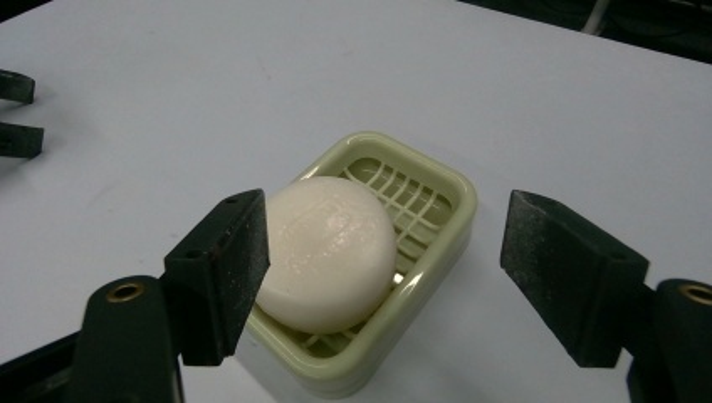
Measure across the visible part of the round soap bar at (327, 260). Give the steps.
True span ~ 6.5 cm
Edges: (320, 332), (336, 178)
Span in pixels = sqrt((336 - 320)**2 + (332 - 178)**2) = 155 px
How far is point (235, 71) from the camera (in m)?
0.31
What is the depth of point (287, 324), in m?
0.15
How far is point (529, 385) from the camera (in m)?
0.16
